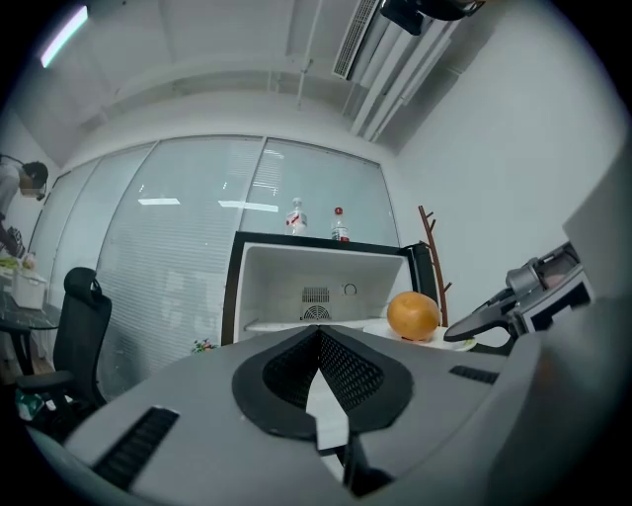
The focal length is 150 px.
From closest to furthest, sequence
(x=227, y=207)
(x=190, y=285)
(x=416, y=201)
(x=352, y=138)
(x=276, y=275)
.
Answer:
(x=276, y=275)
(x=190, y=285)
(x=227, y=207)
(x=416, y=201)
(x=352, y=138)

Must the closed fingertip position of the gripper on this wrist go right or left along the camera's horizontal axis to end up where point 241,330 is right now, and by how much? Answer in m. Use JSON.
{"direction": "left", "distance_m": 0.134}

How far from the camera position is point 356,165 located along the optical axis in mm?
1131

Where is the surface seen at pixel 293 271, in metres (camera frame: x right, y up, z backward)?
(-0.064, -0.053, -0.409)

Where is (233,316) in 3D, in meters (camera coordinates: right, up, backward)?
(-0.134, -0.104, -0.211)

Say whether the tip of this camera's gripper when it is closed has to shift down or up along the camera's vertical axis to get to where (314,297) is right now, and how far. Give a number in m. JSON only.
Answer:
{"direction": "down", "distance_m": 0.086}

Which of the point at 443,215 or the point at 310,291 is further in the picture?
the point at 443,215

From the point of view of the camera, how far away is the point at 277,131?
104.4 centimetres

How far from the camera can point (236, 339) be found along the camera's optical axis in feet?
0.652

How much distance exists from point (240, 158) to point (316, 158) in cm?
56.7

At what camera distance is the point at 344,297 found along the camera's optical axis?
0.461m

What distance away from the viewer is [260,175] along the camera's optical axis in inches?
34.81

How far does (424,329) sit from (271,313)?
36.9 centimetres

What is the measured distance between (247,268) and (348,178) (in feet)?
3.466

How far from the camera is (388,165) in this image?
4.044ft

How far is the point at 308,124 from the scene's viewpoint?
1.170 m

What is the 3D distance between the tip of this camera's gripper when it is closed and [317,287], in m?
0.349

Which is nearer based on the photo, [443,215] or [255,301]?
[255,301]

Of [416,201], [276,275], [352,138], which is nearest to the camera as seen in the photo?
[276,275]

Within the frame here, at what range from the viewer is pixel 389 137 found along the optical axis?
55.37 inches

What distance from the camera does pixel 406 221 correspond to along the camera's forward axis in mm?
1033

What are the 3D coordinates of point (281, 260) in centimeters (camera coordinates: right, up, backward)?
(-7.7, -1.8, -32.5)

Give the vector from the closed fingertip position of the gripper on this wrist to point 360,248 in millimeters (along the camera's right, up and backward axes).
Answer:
(85, 61, -194)

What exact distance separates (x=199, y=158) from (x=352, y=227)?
1214 mm

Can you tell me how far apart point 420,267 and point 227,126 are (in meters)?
1.670

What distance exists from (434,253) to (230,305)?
0.990 metres

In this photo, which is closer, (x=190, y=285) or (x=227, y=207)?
(x=190, y=285)
